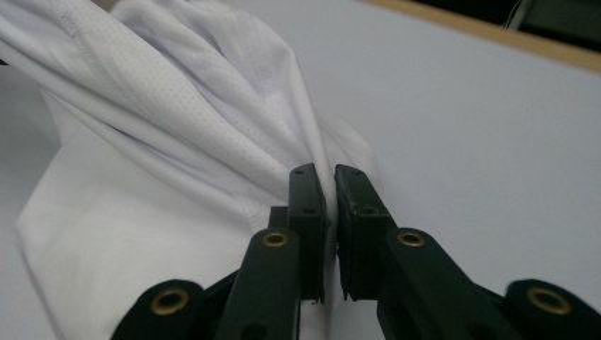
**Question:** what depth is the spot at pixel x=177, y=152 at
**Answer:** 16.7 cm.

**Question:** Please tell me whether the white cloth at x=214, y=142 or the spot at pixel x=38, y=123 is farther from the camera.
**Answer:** The spot at pixel x=38, y=123.

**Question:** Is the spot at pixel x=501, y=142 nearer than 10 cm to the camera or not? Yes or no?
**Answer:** No.

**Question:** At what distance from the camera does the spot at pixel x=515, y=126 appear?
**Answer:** 22.7 cm.

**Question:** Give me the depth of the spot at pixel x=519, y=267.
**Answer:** 15.4 cm.

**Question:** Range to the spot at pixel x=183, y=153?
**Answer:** 16.6 cm.

